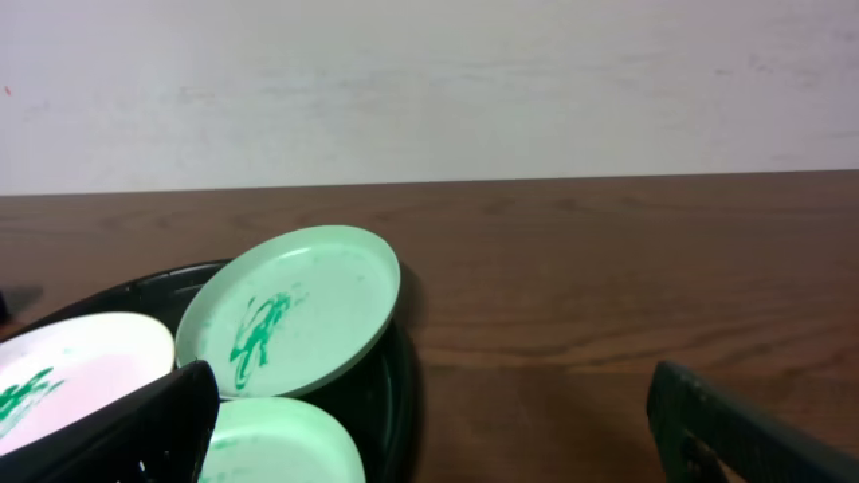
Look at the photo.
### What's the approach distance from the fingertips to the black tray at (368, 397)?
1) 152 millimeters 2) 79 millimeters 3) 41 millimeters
1

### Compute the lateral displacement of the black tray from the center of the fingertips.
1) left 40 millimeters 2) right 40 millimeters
1

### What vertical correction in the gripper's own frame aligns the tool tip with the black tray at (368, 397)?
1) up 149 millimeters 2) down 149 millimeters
2

